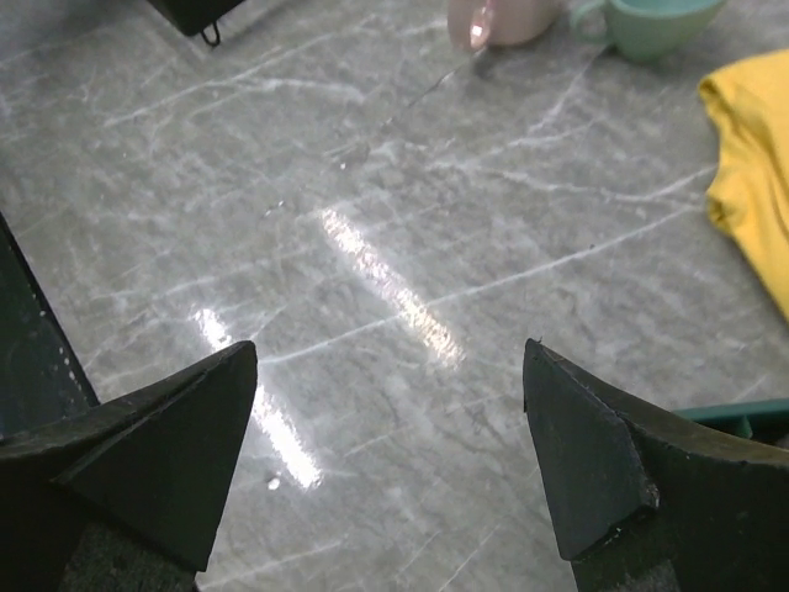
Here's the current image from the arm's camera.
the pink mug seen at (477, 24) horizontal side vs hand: right
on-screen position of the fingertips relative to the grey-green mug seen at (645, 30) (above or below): below
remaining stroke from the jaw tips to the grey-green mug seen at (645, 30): 11.5 in
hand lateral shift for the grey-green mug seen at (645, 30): 7.1 in to the right
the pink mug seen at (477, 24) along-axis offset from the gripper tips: 12.9 in
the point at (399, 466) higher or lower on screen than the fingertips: lower
